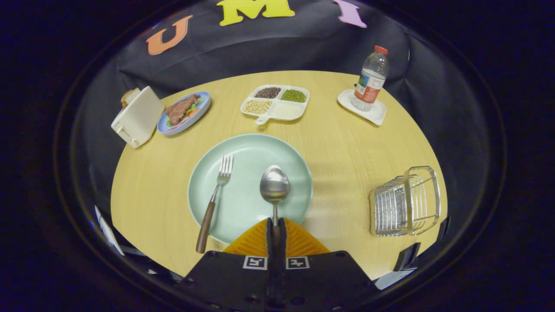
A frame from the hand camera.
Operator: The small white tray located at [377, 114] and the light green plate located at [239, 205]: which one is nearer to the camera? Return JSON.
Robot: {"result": "light green plate"}
